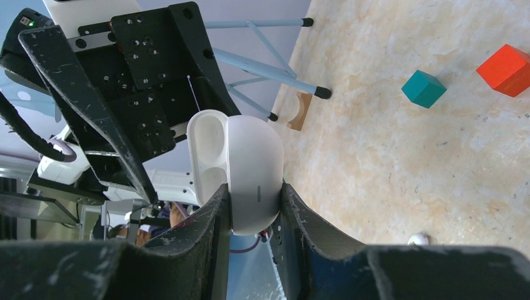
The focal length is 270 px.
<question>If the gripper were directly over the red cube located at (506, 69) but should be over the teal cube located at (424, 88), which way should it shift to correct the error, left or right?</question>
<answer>Left.</answer>
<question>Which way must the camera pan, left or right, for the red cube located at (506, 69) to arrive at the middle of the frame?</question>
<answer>Right.</answer>
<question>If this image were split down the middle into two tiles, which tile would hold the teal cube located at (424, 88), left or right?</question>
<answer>Right.</answer>
